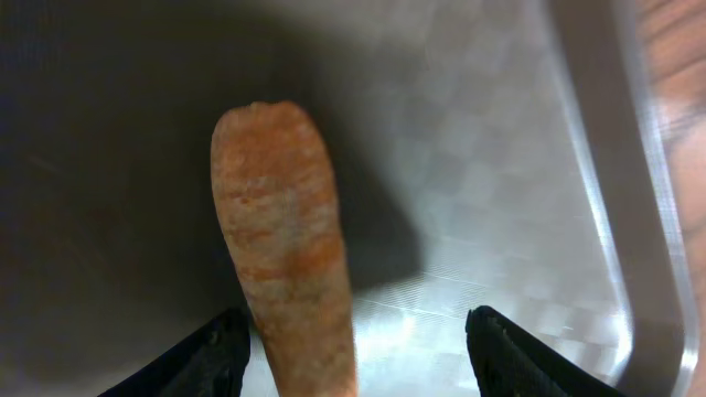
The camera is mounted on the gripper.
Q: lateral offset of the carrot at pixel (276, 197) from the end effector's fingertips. Relative to the jaws, the side-to-side position of the carrot at pixel (276, 197) is 0.6 in to the left.
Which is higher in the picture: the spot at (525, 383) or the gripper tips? The gripper tips are higher in the picture.
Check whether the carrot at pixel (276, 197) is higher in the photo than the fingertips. Yes.
